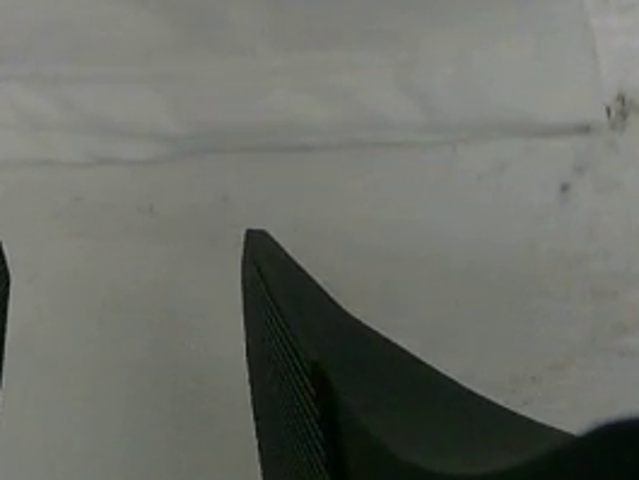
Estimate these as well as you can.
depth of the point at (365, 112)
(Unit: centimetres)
21.4 centimetres

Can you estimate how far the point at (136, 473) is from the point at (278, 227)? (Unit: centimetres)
7.0 centimetres

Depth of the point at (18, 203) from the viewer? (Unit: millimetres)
233 millimetres

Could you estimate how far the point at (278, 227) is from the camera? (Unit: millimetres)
220 millimetres

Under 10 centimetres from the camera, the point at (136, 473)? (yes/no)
no

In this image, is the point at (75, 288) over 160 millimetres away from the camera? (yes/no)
yes

